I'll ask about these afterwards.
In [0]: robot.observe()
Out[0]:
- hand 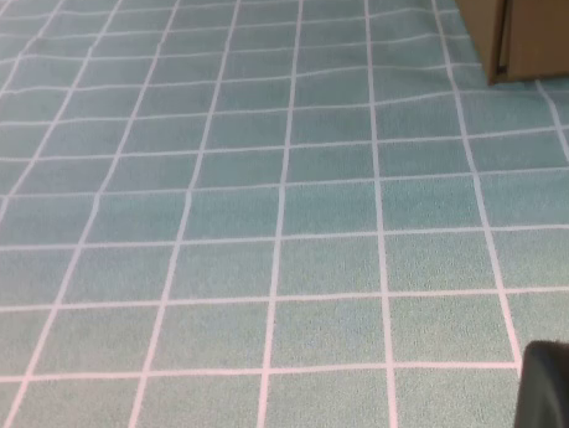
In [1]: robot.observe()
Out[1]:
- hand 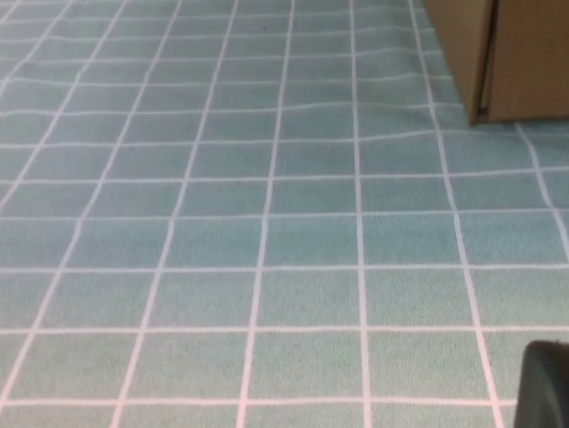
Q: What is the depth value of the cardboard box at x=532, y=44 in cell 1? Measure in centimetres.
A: 39 centimeters.
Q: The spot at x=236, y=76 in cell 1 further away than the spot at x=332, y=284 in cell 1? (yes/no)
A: Yes.
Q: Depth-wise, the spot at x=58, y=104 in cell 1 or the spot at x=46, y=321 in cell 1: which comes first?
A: The spot at x=46, y=321 in cell 1.
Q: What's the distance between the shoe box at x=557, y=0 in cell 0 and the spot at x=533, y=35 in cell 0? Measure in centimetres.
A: 2 centimeters.
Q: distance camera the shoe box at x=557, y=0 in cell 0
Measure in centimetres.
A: 38 centimeters.
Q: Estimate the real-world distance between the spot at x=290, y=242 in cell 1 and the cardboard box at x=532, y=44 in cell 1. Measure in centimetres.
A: 16 centimeters.
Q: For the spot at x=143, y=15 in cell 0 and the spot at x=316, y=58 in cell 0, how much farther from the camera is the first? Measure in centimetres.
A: 8 centimeters.
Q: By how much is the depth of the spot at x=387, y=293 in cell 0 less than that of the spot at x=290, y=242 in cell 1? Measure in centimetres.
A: 5 centimeters.
